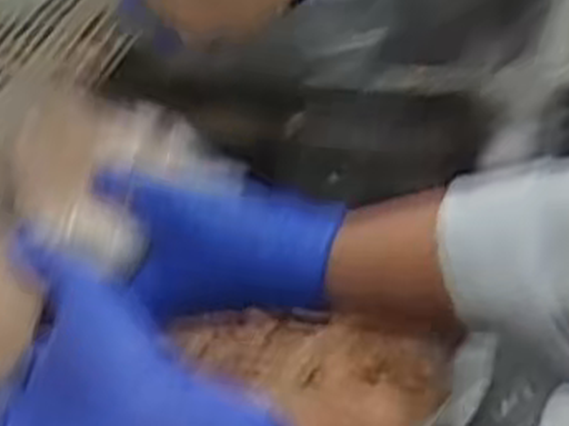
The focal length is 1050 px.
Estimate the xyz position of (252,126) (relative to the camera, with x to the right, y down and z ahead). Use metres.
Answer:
(-0.026, -0.070, 0.857)

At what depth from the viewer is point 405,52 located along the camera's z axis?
1073mm

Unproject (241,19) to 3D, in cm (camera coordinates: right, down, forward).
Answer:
(-2.5, -10.9, 59.9)

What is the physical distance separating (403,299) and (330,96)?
0.344 m

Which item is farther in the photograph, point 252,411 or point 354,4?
point 354,4

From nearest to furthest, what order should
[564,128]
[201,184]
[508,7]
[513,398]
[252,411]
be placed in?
[252,411]
[201,184]
[513,398]
[564,128]
[508,7]

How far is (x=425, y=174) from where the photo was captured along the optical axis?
0.861 metres

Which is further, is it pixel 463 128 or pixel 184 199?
pixel 463 128

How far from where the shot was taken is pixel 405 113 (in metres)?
0.807

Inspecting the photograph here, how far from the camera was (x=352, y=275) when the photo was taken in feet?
1.551

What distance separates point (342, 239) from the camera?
18.18 inches

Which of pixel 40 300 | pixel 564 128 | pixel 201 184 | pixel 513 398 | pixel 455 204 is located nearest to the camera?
pixel 40 300

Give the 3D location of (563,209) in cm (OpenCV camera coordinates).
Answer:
(10.8, -0.1, 43.0)

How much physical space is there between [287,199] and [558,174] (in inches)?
4.79

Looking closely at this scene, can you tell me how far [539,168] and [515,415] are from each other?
0.248 meters

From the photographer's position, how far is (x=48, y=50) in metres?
0.559

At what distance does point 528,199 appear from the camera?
43.7 cm

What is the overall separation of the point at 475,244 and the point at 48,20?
264 millimetres

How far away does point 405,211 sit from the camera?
1.499ft

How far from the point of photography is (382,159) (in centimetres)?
84.5

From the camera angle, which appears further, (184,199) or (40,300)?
(184,199)

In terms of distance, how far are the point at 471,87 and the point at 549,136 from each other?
6.6 cm

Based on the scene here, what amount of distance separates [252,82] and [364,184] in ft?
0.476
